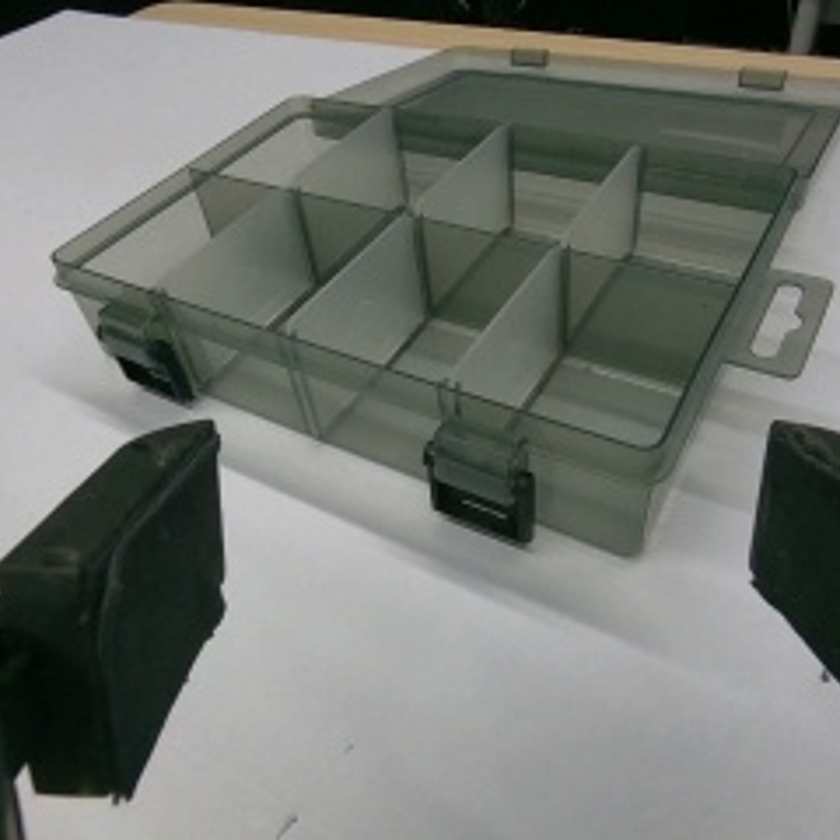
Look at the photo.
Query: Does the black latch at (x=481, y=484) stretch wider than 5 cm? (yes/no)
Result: no
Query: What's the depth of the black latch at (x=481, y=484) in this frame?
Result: 17.7 cm
